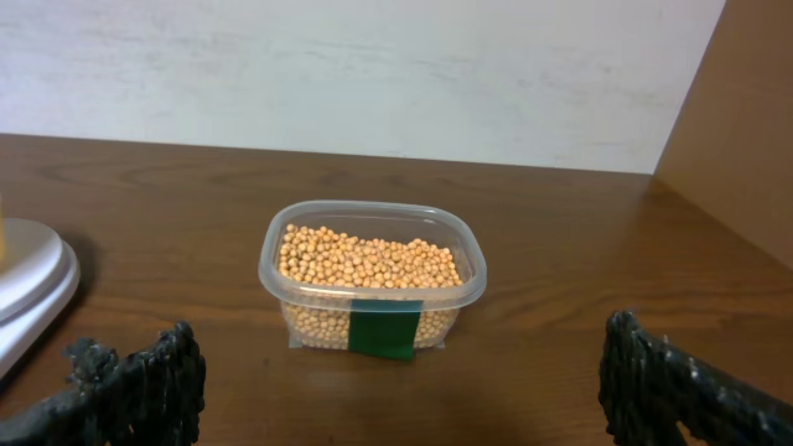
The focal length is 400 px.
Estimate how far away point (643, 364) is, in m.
0.076
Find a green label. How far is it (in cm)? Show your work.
Location: (384, 320)
Opposite edges: (351, 325), (415, 331)
Size in pixels = sqrt((415 - 351)**2 + (331 - 325)**2) = 64 px
Physical size ~ 4.5 cm
Depth = focal length * physical size / size in pixels = 400 * 4.5 / 64 = 28.1 cm
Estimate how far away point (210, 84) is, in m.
0.543
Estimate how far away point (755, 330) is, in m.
0.375
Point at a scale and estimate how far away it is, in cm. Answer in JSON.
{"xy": [40, 266], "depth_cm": 29.0}
